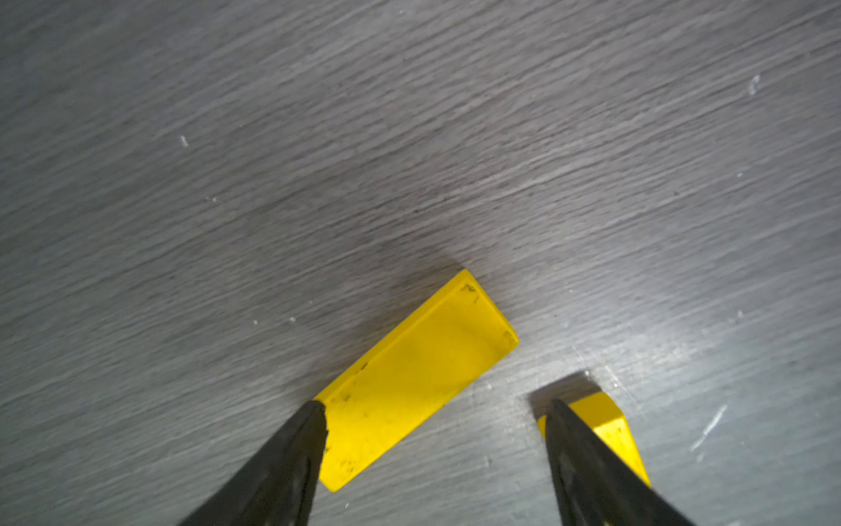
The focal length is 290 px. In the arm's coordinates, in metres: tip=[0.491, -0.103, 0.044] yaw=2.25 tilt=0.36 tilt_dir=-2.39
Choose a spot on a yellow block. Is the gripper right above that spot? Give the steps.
Yellow block: pixel (410, 382)
Going straight down, the gripper lands at: (428, 402)
Offset right in the picture ≈ -0.007 m
Offset up in the picture ≈ 0.007 m
Picture right, in the arm's axes = (cos(yaw), sin(yaw)) = (cos(2.25), sin(2.25)) = (-0.628, 0.778)
Picture up, in the arm's axes = (-sin(yaw), cos(yaw)) = (-0.778, -0.628)
Move = offset right * picture right + offset up * picture up = -0.007 * (-0.628, 0.778) + 0.007 * (-0.778, -0.628) = (-0.001, -0.010) m
New position = tip + move = (0.491, -0.103) + (-0.001, -0.010) = (0.490, -0.113) m
Distance to move = sqrt((-0.001)^2 + (-0.010)^2) = 0.010 m
Lined up (within 0.02 m)? 0.010 < 0.02, so yes
